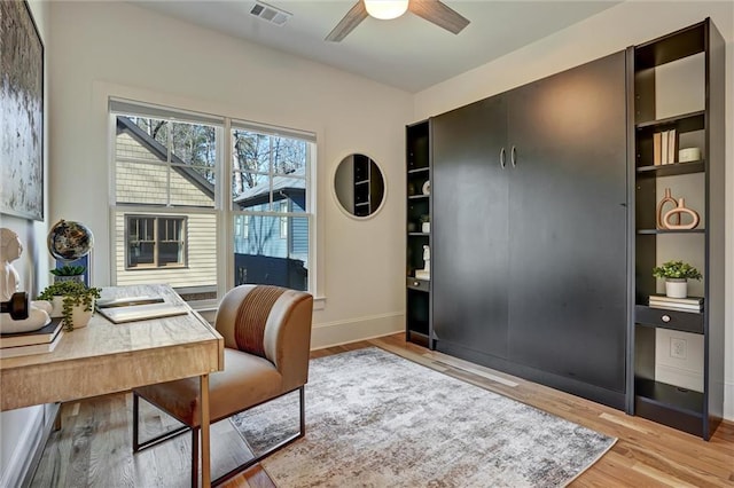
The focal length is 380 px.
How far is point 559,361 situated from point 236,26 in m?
3.56

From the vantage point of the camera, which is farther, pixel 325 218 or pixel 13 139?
pixel 325 218

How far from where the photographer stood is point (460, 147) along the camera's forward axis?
11.2 ft

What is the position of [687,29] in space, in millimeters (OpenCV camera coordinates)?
(1802, -1209, 2164)

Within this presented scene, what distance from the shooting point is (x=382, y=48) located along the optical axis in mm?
3467

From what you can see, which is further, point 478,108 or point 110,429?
point 478,108

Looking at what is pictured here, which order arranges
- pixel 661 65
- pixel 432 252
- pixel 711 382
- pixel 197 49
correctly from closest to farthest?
pixel 711 382 < pixel 661 65 < pixel 197 49 < pixel 432 252

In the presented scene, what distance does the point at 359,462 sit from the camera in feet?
6.07

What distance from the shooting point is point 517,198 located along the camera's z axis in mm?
2988

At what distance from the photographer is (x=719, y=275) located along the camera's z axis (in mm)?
2256

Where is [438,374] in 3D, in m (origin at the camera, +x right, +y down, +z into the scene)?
(0.57, 1.03, 3.06)

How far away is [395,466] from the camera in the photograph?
1.81m

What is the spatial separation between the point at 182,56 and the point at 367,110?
1841mm

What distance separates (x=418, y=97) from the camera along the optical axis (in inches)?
179

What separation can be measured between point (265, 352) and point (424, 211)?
107 inches

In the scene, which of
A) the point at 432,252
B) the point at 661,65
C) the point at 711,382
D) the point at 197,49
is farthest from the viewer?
the point at 432,252

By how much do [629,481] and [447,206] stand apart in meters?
2.35

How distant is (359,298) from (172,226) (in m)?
1.95

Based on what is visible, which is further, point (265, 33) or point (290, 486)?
point (265, 33)

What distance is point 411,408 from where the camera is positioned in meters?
2.43

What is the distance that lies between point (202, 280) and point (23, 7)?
6.66 ft

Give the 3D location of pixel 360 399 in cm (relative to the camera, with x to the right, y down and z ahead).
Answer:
(-4, 104, 257)

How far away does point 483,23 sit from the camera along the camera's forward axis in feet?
10.1
